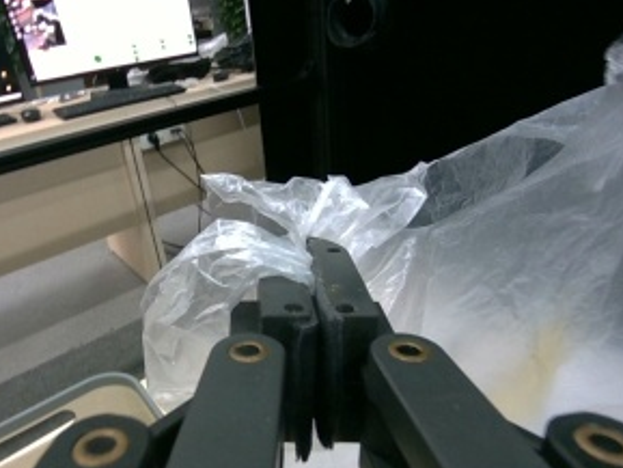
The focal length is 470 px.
Would point (315, 324) be farther from the viewpoint than point (22, 218)?
Answer:
No
Please tell me the depth of point (583, 91) as seen from the camera. A rough figure will do. Don't use digits.
Answer:
One hundred centimetres
Which of the two, point (31, 281) or point (430, 402), is further from the camera?
Answer:
Point (31, 281)
Where along the depth axis is point (46, 52), counting from the camera? A rough figure will do. Don't use digits.
Answer:
One hundred fifty-four centimetres
What's the range from the camera to point (89, 177)? A rough figure will do. Don't use digits.
Answer:
One hundred fifty-one centimetres
